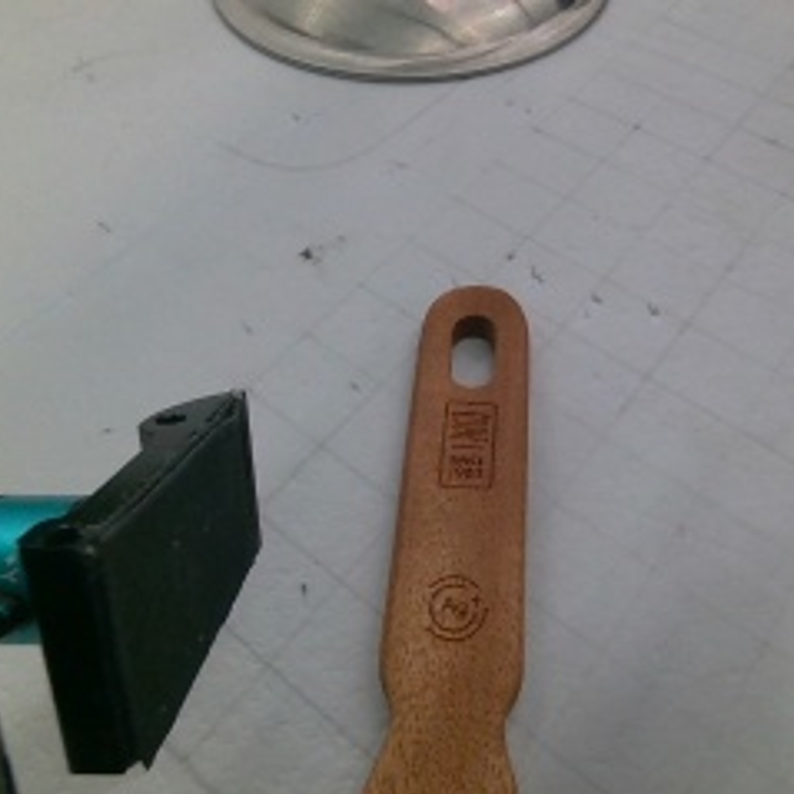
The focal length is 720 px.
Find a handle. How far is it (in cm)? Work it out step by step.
Position in the image: (450, 642)
Edges: (396, 539), (522, 549)
Size in the image = √((522 − 396)² + (549 − 539)²) = 126 px
Actual size ≈ 2.4 cm
Depth = focal length × actual size / size in the image = 720 × 2.4 / 126 = 13.7 cm
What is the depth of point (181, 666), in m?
0.07
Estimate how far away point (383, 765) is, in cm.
11.6
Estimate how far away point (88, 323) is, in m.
0.18
